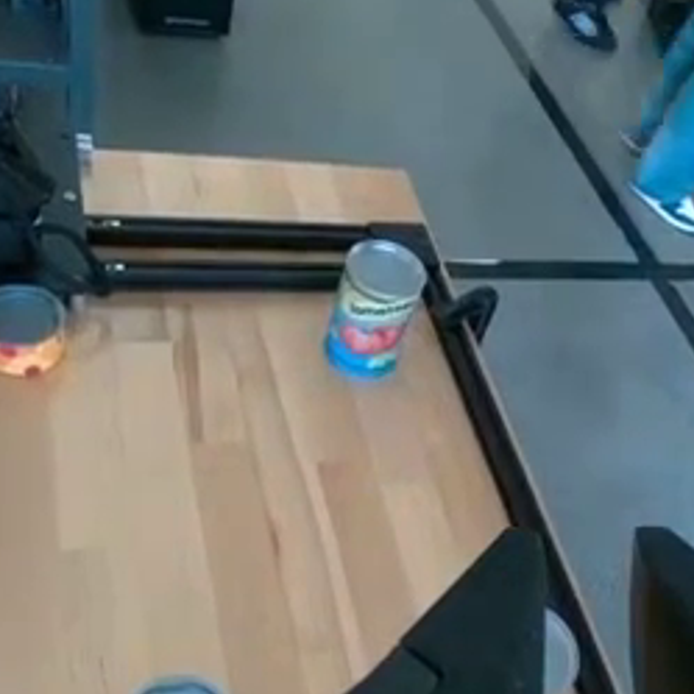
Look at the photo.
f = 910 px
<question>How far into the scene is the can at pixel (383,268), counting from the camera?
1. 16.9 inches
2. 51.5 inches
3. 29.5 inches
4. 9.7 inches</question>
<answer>3. 29.5 inches</answer>
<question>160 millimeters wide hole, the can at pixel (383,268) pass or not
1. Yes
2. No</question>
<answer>1. Yes</answer>
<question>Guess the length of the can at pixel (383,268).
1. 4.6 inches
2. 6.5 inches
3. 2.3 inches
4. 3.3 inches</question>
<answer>1. 4.6 inches</answer>
